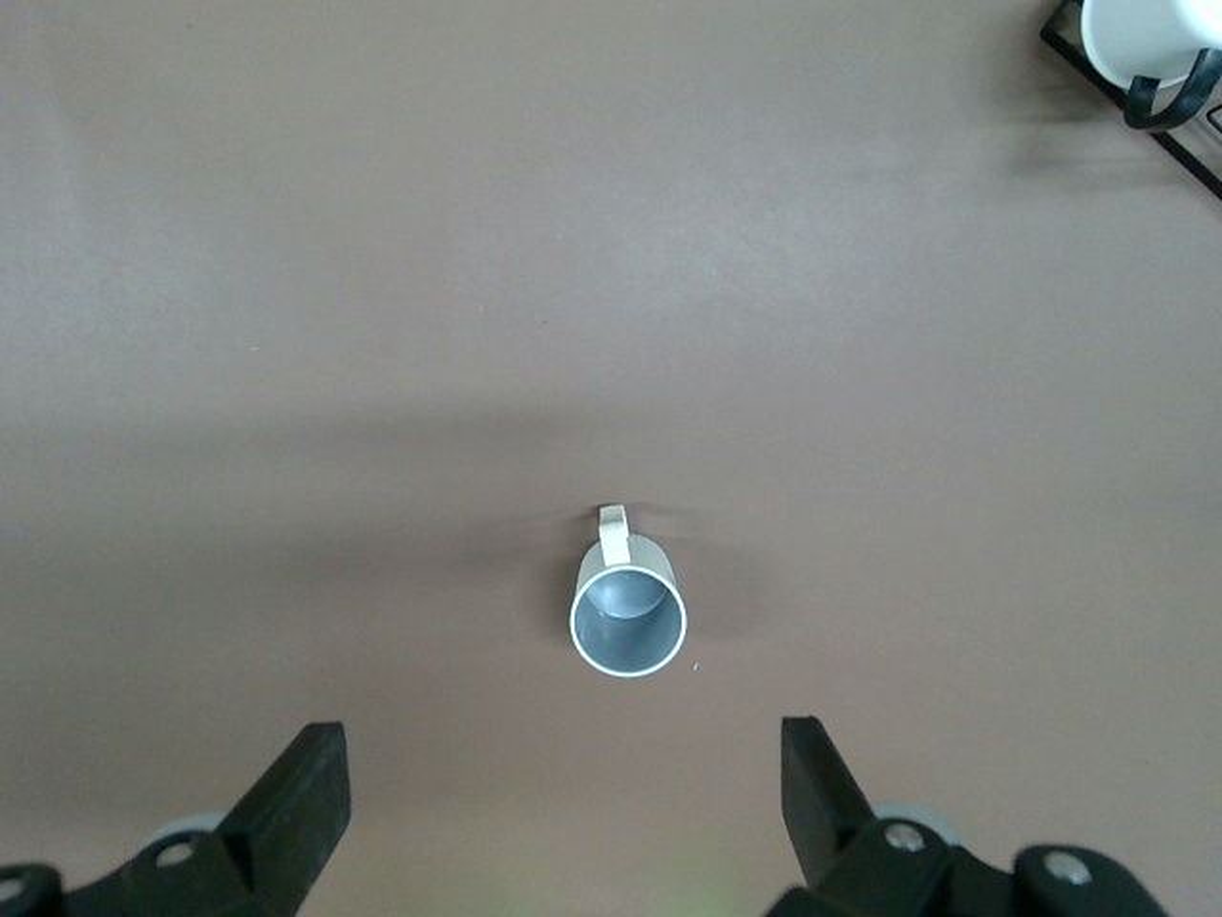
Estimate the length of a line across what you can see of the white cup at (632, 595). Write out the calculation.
Actual size ≈ 10.5 cm
Opposite edges: (616, 675), (645, 539)
Apparent size = √((645 − 616)² + (675 − 539)²) = 139 px
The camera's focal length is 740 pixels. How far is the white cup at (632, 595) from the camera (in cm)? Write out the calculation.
Distance from the camera = focal length × actual size ÷ apparent size = 740 × 10.5 ÷ 139 = 55.9 cm
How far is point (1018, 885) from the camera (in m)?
0.097
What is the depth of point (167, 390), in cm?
58.2
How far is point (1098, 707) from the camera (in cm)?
63.1
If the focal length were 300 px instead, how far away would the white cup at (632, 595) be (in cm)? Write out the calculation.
Distance from the camera = focal length × actual size ÷ apparent size = 300 × 10.5 ÷ 139 = 22.7 cm
